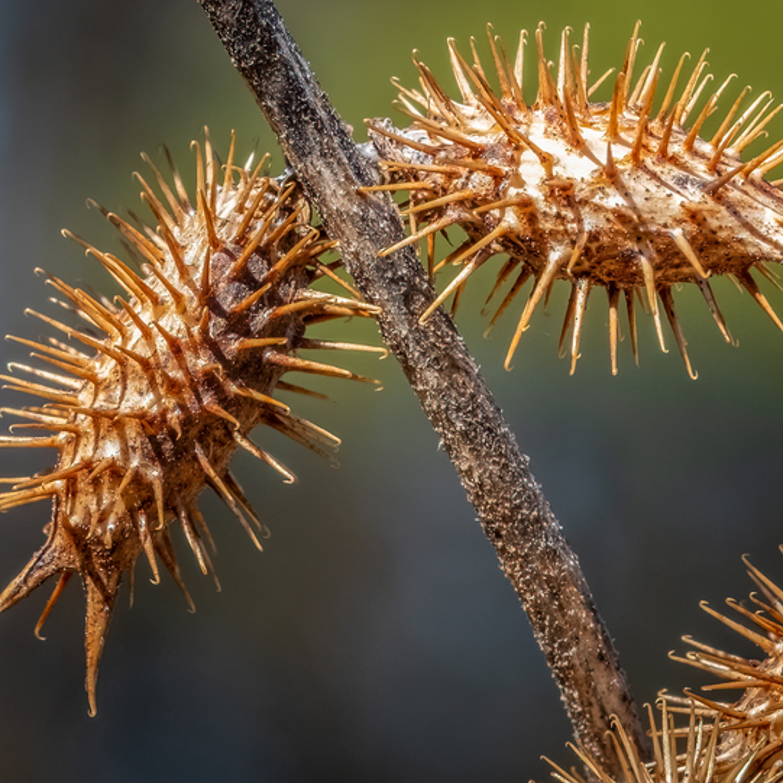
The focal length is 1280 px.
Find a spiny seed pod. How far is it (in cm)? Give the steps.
Pixel: (167, 384)
Edge pixels: (41, 623), (275, 184)
Apparent size = sqrt((275 - 41)^2 + (623 - 184)^2) = 497 px
Real size: about 2.3 cm
Depth = focal length * real size / apparent size = 1280 * 2.3 / 497 = 5.9 cm
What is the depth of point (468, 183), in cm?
5.8
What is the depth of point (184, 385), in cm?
5.7
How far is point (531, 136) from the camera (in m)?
0.06
